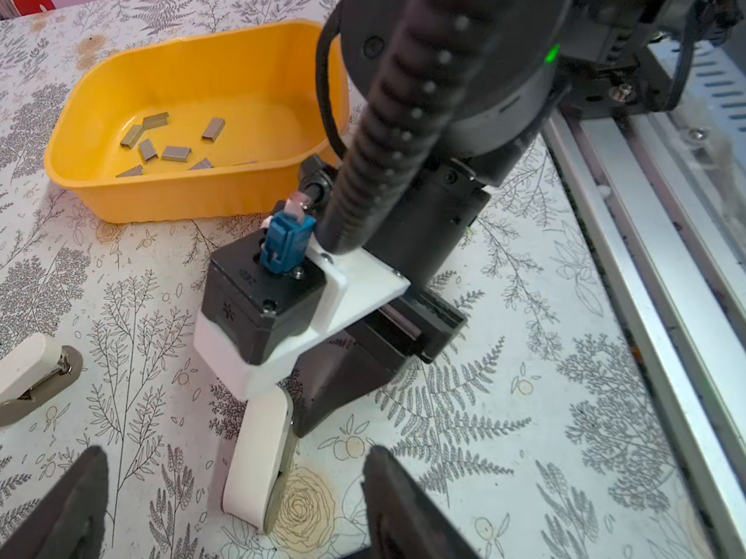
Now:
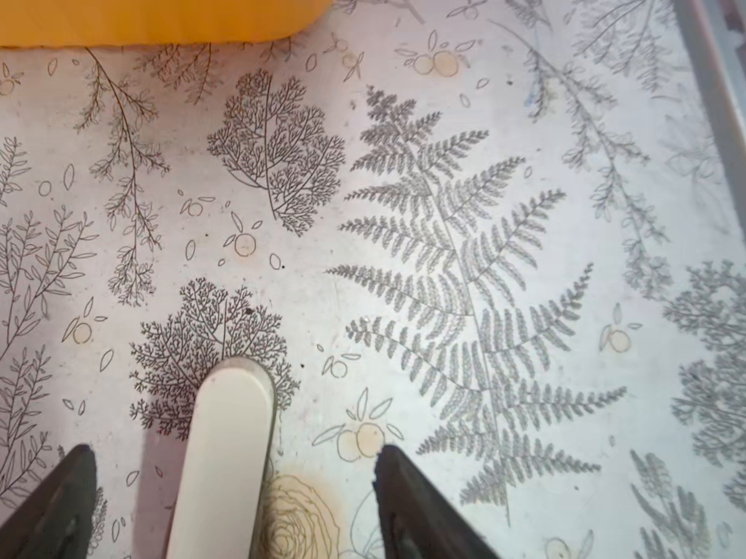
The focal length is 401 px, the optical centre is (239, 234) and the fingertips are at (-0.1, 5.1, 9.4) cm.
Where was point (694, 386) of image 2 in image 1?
[581, 418]
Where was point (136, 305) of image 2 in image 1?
[214, 362]
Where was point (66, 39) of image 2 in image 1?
[181, 216]
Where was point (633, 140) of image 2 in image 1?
[531, 257]
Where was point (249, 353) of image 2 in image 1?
[279, 391]
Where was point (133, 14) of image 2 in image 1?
[217, 203]
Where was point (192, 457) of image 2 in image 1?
[238, 452]
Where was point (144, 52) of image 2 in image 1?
[222, 220]
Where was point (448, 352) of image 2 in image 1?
[406, 392]
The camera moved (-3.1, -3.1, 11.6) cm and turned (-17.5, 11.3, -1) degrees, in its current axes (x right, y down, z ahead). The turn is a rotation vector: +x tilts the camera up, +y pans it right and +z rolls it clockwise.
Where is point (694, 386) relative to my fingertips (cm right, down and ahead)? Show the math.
Match in image 1: (581, 418)
Lens distortion: small
Corrected for the turn = (581, 418) rotated by (17.5, -11.3, 1) degrees = (441, 275)
Parallax in x = 441 - 694 = -253 px
Pixels from centre = 441 - 239 = 202 px
Depth = (focal length * move right - pixels from centre * move ahead) / parallax = (401 * (-3.1) - 202 * 11.6) / (-253) = (-1243.1 - 2343.2) / (-253) = -3586.3 / (-253) = 14.2 cm
Right of the camera: about 16.2 cm
Down from the camera: about 5.0 cm
From the fingertips = (right, down, depth) - fingertips = (16.2, 5.0, 14.2) - (-0.1, 5.1, 9.4) = (16.3, -0.1, 4.8) cm
Between the fingers? no
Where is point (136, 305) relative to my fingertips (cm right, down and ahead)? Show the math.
Match in image 1: (214, 362)
Lens distortion: small, but non-square pixels can throw off triangulation
Depth by eye: about 16.1 cm
Right of the camera: about -4.1 cm
Down from the camera: about 2.6 cm
From the fingertips = (right, down, depth) - fingertips = (-4.1, 2.6, 16.1) - (-0.1, 5.1, 9.4) = (-4.0, -2.5, 6.7) cm
Between the fingers? no
